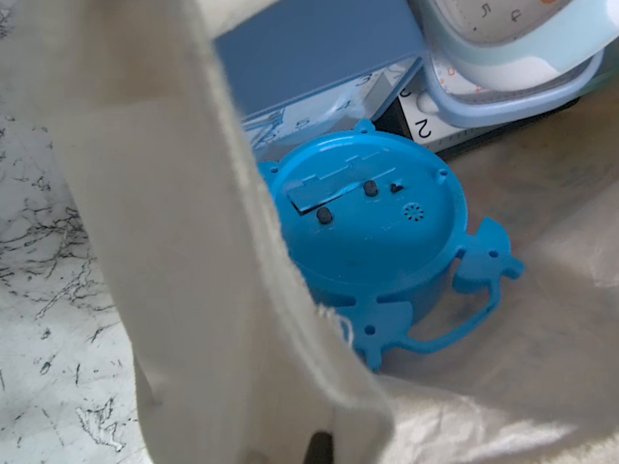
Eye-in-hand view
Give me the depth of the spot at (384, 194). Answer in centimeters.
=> That's 21.0cm.
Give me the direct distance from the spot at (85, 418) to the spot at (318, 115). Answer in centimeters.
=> Roughly 19.5cm.
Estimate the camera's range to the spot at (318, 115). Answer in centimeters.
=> That's 20.3cm.
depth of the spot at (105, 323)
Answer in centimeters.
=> The camera is 25.0cm from the spot at (105, 323).
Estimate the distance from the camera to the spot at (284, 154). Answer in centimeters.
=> It's roughly 22.0cm from the lens.
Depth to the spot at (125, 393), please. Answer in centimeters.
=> 25.1cm from the camera.
